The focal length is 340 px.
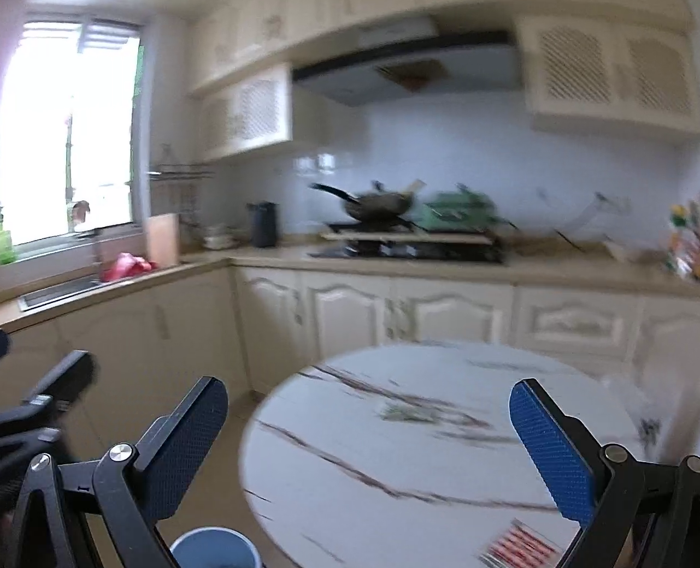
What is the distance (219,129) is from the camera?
5.601 ft

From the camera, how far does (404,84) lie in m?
1.292

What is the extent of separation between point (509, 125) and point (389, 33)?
26.22 inches

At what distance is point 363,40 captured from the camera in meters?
1.141

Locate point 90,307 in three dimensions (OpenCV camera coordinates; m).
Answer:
(-0.896, 0.080, 0.908)

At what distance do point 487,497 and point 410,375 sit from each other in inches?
11.73

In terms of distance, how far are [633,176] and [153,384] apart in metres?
2.209

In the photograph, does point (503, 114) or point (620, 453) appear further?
point (503, 114)

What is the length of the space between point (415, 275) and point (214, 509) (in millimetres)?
1108

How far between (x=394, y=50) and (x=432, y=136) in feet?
1.740

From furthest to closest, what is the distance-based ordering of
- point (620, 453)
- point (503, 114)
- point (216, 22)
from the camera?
point (216, 22) → point (503, 114) → point (620, 453)

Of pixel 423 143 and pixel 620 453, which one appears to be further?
pixel 423 143

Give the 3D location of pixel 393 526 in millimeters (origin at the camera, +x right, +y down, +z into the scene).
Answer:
(40, 242, 270)

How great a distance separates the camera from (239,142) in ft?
5.431

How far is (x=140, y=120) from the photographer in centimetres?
148.1

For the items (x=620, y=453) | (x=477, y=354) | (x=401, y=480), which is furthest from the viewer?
(x=477, y=354)

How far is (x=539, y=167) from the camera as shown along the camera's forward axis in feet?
4.130

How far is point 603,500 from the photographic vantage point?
4.6cm

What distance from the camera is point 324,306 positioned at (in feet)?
4.221

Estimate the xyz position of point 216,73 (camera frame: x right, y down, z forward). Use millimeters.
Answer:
(-759, -1170, 1511)

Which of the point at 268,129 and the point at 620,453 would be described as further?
the point at 268,129

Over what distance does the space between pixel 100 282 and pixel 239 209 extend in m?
1.137

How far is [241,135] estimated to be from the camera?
5.379 feet
